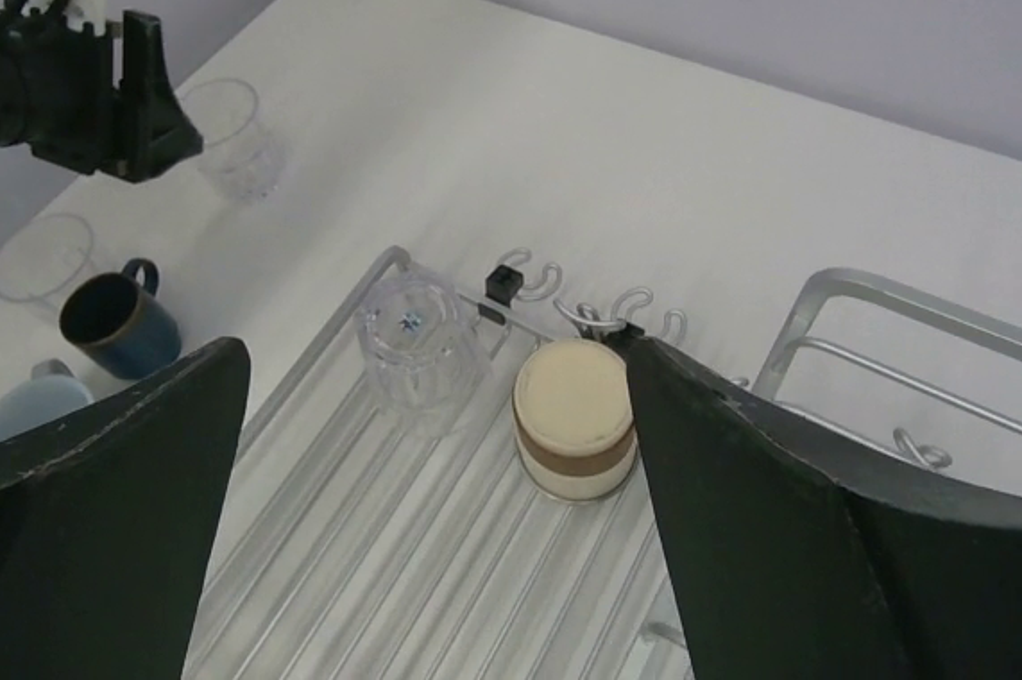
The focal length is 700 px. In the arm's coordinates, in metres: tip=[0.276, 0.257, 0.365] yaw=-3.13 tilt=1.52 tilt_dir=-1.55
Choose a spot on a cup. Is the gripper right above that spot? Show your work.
Cup: pixel (51, 394)
Where the gripper would land: (527, 630)
Offset right in the picture ≈ -0.308 m
Offset up in the picture ≈ 0.138 m
Picture right, in the arm's axes = (cos(yaw), sin(yaw)) = (cos(-3.13), sin(-3.13)) = (-1.000, -0.012)
Picture up, in the arm's axes = (-sin(yaw), cos(yaw)) = (0.012, -1.000)
Move = offset right * picture right + offset up * picture up = -0.308 * (-1.000, -0.012) + 0.138 * (0.012, -1.000) = (0.310, -0.134) m
Target = tip + move = (0.276, 0.257) + (0.310, -0.134) = (0.586, 0.123) m
Distance to move = sqrt(0.310^2 + (-0.134)^2) = 0.338 m
Lined up (within 0.02 m)? 0.338 >= 0.02, so no
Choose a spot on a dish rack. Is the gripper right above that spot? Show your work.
Dish rack: pixel (405, 555)
Where the gripper would land: (527, 630)
Offset right in the picture ≈ -0.077 m
Offset up in the picture ≈ 0.047 m
Picture right, in the arm's axes = (cos(yaw), sin(yaw)) = (cos(-3.13), sin(-3.13)) = (-1.000, -0.012)
Picture up, in the arm's axes = (-sin(yaw), cos(yaw)) = (0.012, -1.000)
Move = offset right * picture right + offset up * picture up = -0.077 * (-1.000, -0.012) + 0.047 * (0.012, -1.000) = (0.078, -0.046) m
Target = tip + move = (0.276, 0.257) + (0.078, -0.046) = (0.354, 0.211) m
Distance to move = sqrt(0.078^2 + (-0.046)^2) = 0.091 m
Lined up (within 0.02 m)? 0.091 >= 0.02, so no
